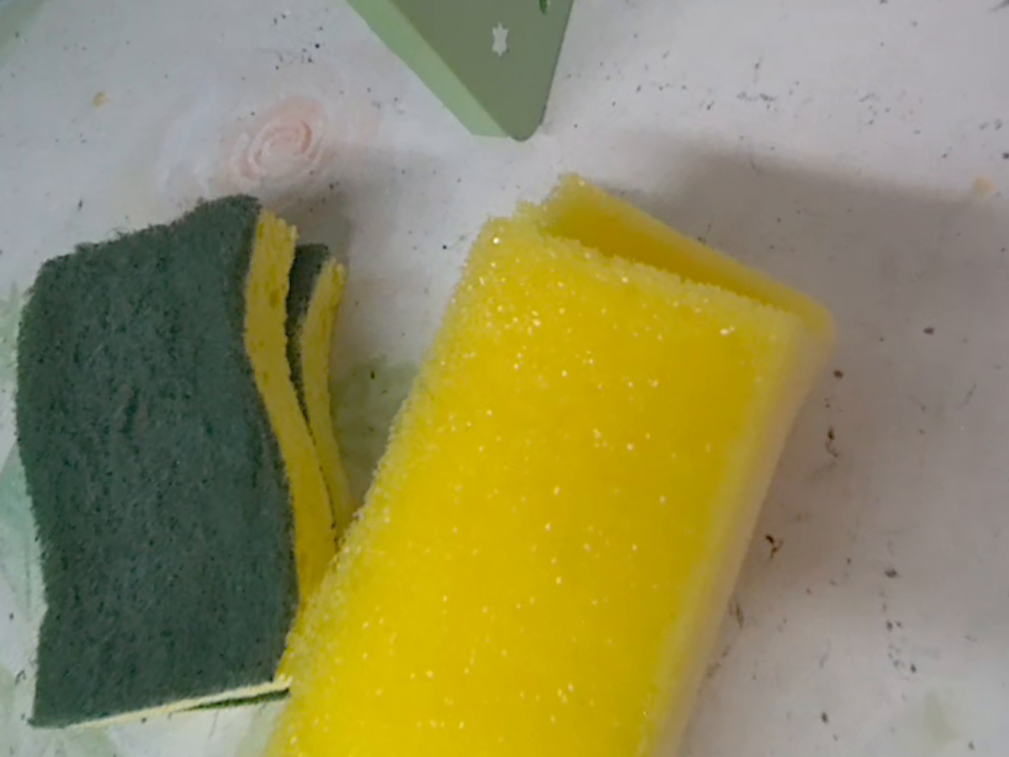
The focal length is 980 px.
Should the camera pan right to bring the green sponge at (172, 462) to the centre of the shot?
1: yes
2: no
2: no

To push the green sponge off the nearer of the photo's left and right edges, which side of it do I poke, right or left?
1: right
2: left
1: right

